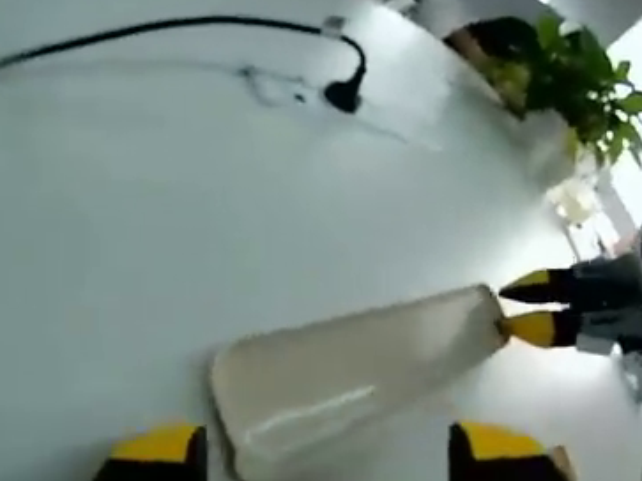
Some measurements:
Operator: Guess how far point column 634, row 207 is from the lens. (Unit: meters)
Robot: about 1.704 m
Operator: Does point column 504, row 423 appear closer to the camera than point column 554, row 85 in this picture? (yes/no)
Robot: yes
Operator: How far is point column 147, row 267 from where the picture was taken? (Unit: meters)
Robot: about 0.144 m
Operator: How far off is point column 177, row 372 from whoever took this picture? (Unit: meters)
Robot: about 0.127 m
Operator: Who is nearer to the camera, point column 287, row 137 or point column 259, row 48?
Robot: point column 287, row 137
